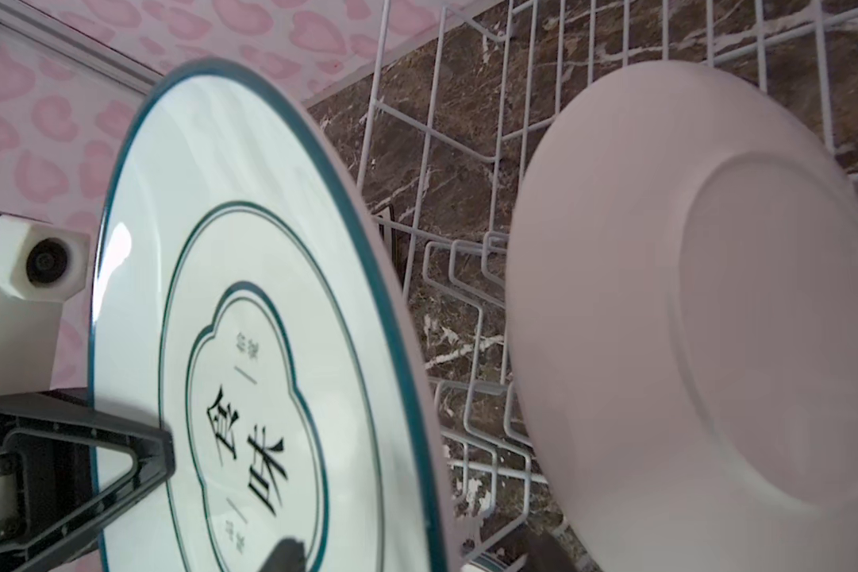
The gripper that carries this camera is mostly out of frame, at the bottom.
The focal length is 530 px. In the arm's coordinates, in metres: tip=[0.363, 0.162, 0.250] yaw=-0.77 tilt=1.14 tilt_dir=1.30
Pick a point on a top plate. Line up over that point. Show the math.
Top plate: pixel (253, 337)
Going straight down, the gripper lands at: (404, 566)
Error right in the image ≈ -0.054 m
Error up in the image ≈ 0.052 m
Image right, in the arm's axes = (cos(yaw), sin(yaw)) = (cos(-0.77), sin(-0.77)) = (0.718, -0.696)
Image up, in the arm's axes = (-sin(yaw), cos(yaw)) = (0.696, 0.718)
Move = error right × image right + error up × image up = -0.054 × (0.718, -0.696) + 0.052 × (0.696, 0.718) = (-0.003, 0.075) m
Target = tip + move = (0.363, 0.162) + (-0.003, 0.075) = (0.360, 0.237) m
Length of the move = √((-0.003)² + 0.075²) = 0.075 m
Lined up already (within 0.02 m)? 0.075 ≥ 0.02, so no
